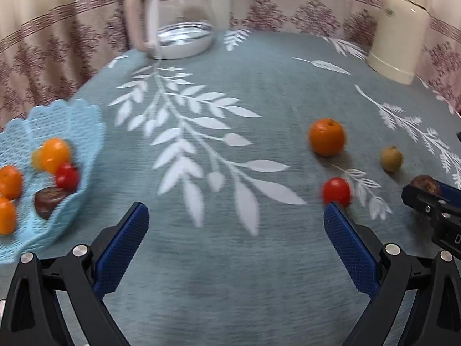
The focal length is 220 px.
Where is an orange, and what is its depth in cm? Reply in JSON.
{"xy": [326, 136], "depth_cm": 20.2}
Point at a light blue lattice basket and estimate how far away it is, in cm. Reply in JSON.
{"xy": [75, 122], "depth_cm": 20.4}
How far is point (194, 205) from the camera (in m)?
0.176
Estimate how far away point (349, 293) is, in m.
0.114
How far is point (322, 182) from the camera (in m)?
0.193
